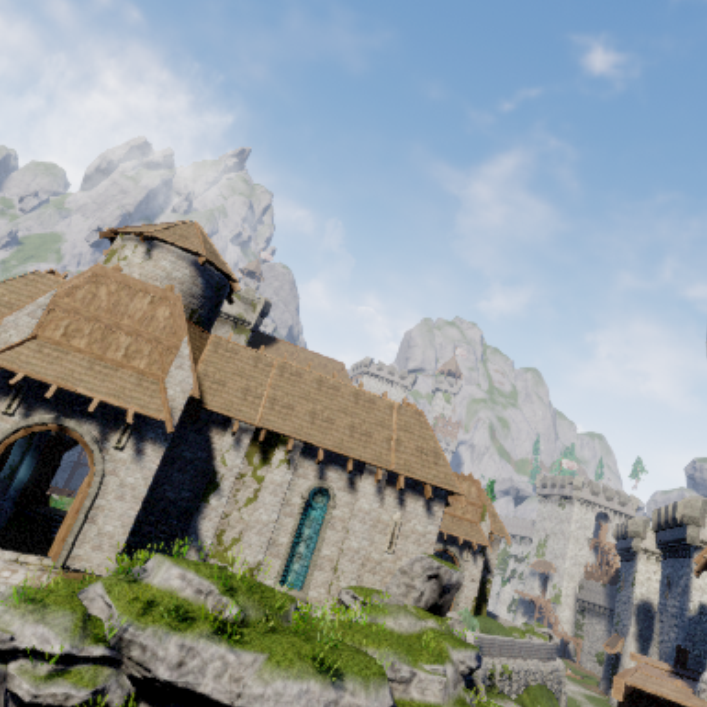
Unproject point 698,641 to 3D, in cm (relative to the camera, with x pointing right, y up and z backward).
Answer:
(2394, -1951, -4196)

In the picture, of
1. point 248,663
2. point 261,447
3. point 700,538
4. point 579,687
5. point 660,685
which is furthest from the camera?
point 579,687

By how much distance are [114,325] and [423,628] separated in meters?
14.7

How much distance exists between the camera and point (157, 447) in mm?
21067

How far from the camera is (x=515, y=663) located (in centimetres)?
3842

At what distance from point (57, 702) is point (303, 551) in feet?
40.3

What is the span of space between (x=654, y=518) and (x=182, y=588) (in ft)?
165

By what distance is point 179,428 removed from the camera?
79.6ft

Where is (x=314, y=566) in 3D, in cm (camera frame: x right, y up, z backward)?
(-137, -809, -2476)

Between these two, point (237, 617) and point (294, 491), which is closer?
point (237, 617)

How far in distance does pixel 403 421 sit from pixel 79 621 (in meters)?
15.9

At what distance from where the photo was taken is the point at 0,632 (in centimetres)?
1375

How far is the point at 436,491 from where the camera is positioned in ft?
87.7

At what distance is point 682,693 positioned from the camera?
19.9 m

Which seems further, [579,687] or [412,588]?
[579,687]

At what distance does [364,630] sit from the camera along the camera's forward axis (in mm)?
19715

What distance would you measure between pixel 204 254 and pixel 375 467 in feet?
38.1

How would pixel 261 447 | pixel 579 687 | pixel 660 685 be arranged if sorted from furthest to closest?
pixel 579 687, pixel 261 447, pixel 660 685

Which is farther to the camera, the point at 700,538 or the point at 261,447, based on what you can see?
the point at 700,538

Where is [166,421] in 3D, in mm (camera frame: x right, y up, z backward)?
(-6053, -2042, -20494)

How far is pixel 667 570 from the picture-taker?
50.5 meters

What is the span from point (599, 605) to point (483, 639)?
50959 mm

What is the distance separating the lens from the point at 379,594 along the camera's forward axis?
2371 centimetres
